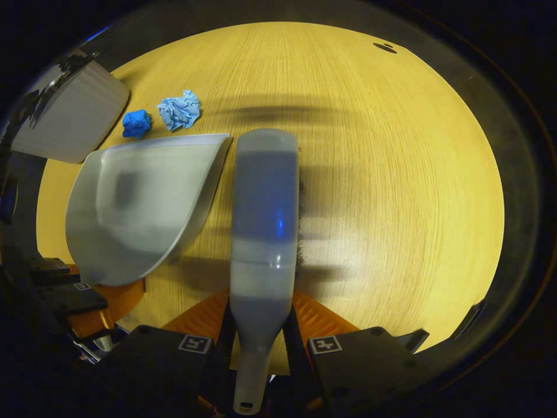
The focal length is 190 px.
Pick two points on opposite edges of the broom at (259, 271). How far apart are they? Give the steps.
True size ≈ 3.7 cm
Edges: (229, 271), (294, 273)
Apparent size = √((294 − 229)² + (273 − 271)²) = 65 px
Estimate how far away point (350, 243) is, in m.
0.14
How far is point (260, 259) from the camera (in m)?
0.10
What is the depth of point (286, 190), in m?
0.10
